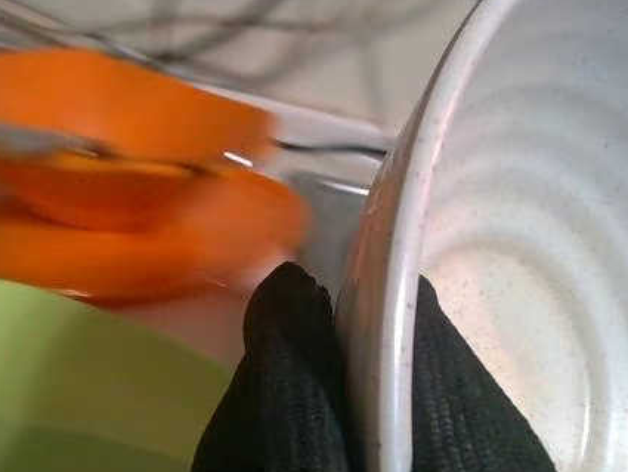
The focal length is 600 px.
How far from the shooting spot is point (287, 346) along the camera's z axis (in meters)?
0.072

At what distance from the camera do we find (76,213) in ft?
0.945

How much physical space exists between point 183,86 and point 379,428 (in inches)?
14.33

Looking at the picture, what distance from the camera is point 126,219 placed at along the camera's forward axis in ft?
0.993

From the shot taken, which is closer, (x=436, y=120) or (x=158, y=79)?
(x=436, y=120)

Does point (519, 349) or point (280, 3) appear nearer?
point (519, 349)

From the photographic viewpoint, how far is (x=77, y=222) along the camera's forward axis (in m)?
0.296

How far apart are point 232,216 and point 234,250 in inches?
1.51

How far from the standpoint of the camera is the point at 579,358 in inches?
6.33

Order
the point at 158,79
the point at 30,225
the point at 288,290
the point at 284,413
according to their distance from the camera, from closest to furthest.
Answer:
the point at 284,413, the point at 288,290, the point at 30,225, the point at 158,79

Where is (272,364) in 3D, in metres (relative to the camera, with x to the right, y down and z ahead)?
(-0.005, 0.015, 0.069)

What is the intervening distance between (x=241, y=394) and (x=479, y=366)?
28mm

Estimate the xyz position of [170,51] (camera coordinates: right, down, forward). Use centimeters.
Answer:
(-11.4, -14.6, 47.5)

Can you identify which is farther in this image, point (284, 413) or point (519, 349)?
point (519, 349)

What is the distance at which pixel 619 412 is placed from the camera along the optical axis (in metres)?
0.161

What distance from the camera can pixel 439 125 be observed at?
6.6 centimetres

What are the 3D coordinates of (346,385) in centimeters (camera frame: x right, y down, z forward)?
(0.4, 1.7, 6.8)

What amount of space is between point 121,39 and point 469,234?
0.409 meters

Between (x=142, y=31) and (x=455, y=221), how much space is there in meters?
0.406

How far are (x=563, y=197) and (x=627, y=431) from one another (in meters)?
0.065

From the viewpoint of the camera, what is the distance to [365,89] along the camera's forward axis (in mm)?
529

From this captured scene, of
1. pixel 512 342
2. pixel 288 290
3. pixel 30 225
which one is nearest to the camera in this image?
pixel 288 290

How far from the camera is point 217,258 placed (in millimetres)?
319
